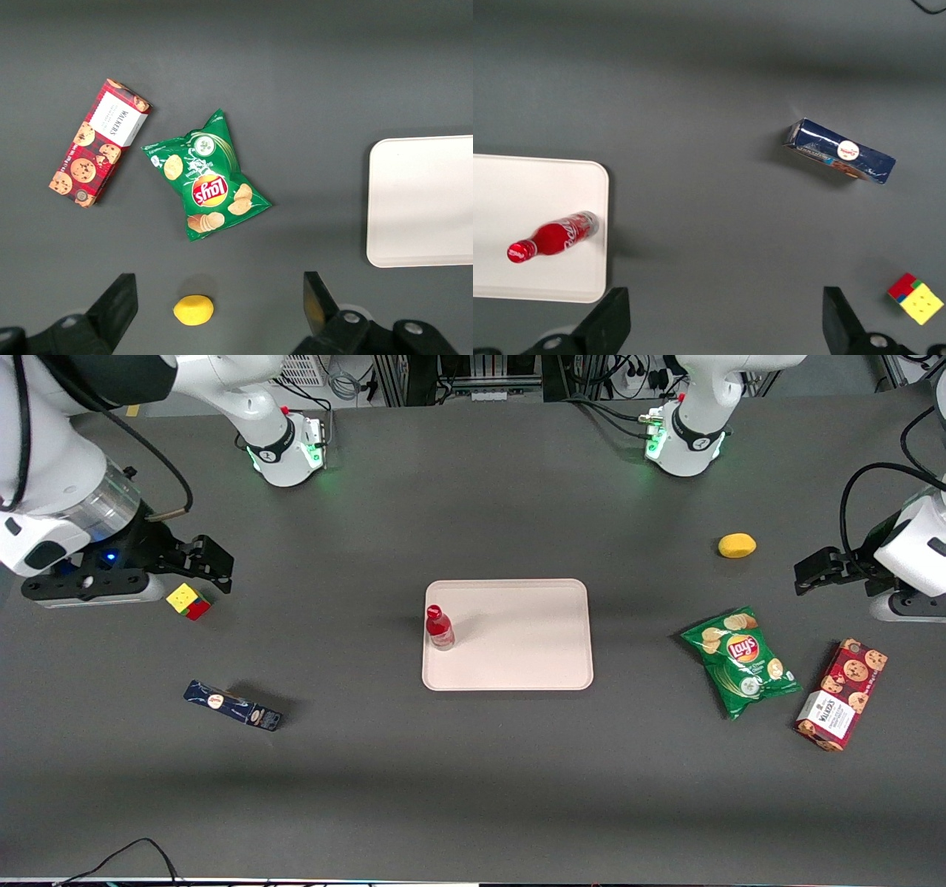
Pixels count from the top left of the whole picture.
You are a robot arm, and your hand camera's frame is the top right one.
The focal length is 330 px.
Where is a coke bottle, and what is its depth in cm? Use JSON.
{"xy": [552, 237], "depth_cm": 48.5}
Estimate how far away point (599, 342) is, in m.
0.11
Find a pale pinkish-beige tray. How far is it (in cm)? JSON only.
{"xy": [517, 197], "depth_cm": 61.1}
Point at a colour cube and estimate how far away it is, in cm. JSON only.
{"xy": [916, 299], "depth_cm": 58.3}
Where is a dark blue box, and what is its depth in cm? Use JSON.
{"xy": [839, 151], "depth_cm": 49.2}
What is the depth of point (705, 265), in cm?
62.5
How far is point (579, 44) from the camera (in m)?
0.60
